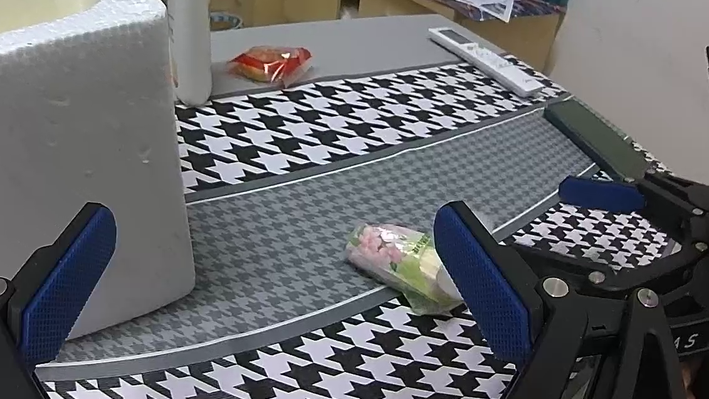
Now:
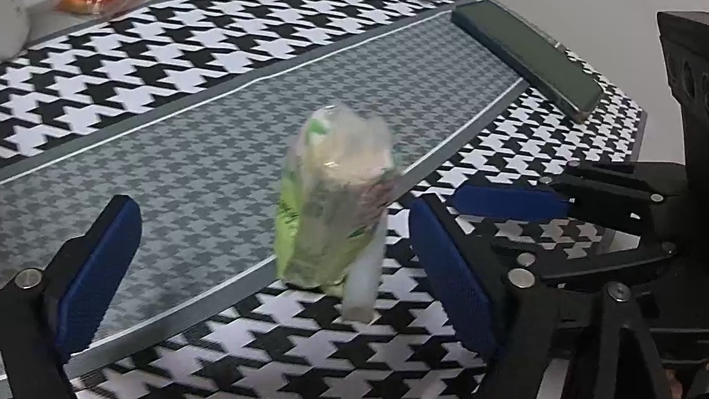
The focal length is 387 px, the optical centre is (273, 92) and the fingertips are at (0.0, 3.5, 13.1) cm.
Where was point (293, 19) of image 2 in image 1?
[427, 107]
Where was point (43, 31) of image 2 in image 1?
[225, 89]
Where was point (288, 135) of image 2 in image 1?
[431, 191]
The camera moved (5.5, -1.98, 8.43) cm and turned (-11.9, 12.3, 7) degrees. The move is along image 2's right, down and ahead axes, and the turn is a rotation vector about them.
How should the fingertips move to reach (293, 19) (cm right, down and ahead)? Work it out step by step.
Same point in image 1: (427, 107)
Lens distortion: too large to triangulate
Depth ≈ 31.2 cm
Right of the camera = (x - centre x) × depth / focal length = (293 - 273) × 31.2 / 387 = 1.6 cm
Down from the camera = (y - centre y) × depth / focal length = (19 - 92) × 31.2 / 387 = -5.9 cm
Offset = (right, down, depth) - fingertips = (1.6, -5.9, 31.2) - (0.0, 3.5, 13.1) = (1.6, -9.4, 18.1) cm
Would the fingertips close on that exact spot? no
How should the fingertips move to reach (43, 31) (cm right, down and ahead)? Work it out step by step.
Same point in image 1: (225, 89)
Lens distortion: too large to triangulate
Depth ≈ 27.6 cm
Right of the camera ≈ -19.0 cm
Down from the camera ≈ -5.0 cm
Offset = (right, down, depth) - fingertips = (-19.0, -5.0, 27.6) - (0.0, 3.5, 13.1) = (-19.0, -8.5, 14.5) cm
Would the fingertips close on that exact spot? no
